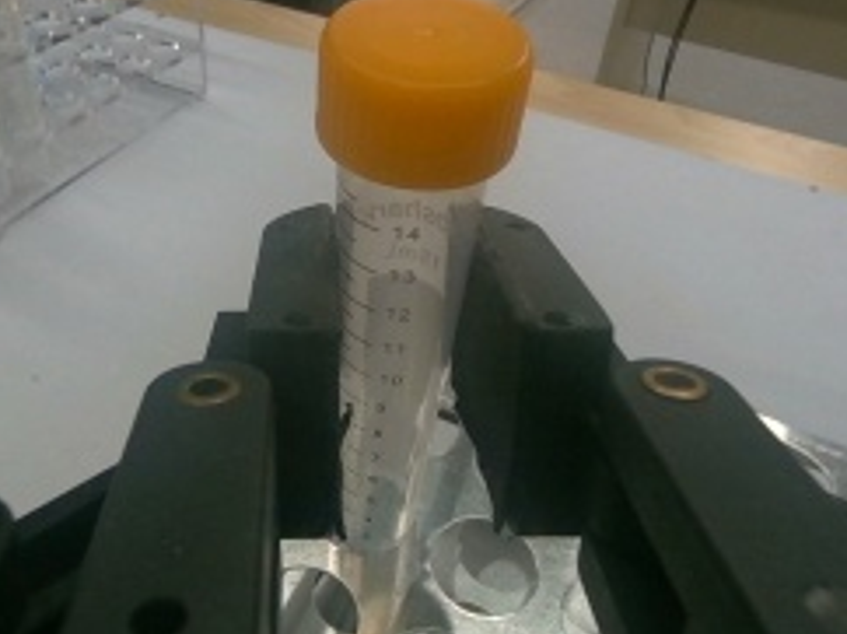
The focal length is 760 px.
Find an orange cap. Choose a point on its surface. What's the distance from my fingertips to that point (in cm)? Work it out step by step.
Where the fingertips would meet: pixel (402, 324), depth: about 11.2 cm
Orange cap: pixel (428, 50), depth: about 6.3 cm
Ahead = object depth - fingertip depth = 6.3 - 11.2 = -4.9 cm
Right of the fingertips: about -0.2 cm
Down from the fingertips: about -2.5 cm
Distance = sqrt(ahead^2 + right^2 + down^2) = sqrt((-4.9)^2 + (-0.2)^2 + (-2.5)^2) = 5.5 cm
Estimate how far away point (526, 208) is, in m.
0.347
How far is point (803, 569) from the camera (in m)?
0.049
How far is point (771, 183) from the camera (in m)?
0.375
